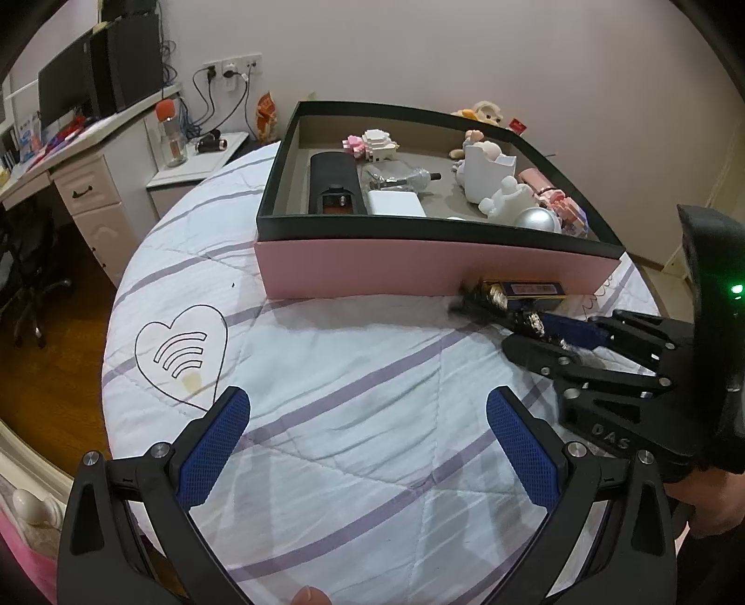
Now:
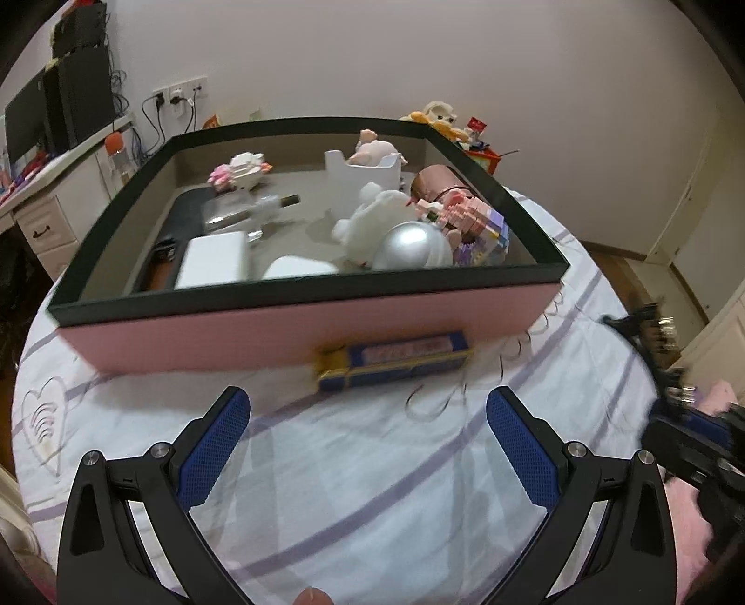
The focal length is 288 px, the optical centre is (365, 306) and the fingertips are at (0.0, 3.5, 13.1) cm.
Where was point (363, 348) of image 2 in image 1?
[509, 283]
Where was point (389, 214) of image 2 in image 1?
[524, 200]
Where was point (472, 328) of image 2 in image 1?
[565, 282]
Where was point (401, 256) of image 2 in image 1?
[535, 228]
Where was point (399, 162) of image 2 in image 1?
[515, 163]
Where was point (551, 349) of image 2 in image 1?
[609, 307]
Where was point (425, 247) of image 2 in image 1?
[551, 223]
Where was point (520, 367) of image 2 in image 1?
[594, 314]
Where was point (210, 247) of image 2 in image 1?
[391, 198]
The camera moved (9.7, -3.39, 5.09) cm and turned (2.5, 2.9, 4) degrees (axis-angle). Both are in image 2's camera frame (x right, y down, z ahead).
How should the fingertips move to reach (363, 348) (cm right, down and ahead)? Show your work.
Match in image 1: (509, 283)
Lens distortion: too large to triangulate
Depth ≈ 13.1 cm
Right of the camera = (x - centre x) × depth / focal length = (363 - 365) × 13.1 / 288 = -0.1 cm
Down from the camera = (y - centre y) × depth / focal length = (348 - 306) × 13.1 / 288 = 1.9 cm
Offset = (right, down, depth) - fingertips = (-0.1, 1.9, 13.1) - (0.0, 3.5, 13.1) = (-0.1, -1.6, 0.0) cm
Between the fingers? maybe
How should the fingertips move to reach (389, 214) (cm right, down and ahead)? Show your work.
Match in image 1: (524, 200)
Lens distortion: too large to triangulate
Depth ≈ 14.9 cm
Right of the camera ≈ 1.3 cm
Down from the camera ≈ -4.9 cm
Offset = (right, down, depth) - fingertips = (1.3, -4.9, 14.9) - (0.0, 3.5, 13.1) = (1.3, -8.4, 1.8) cm
Between the fingers? no
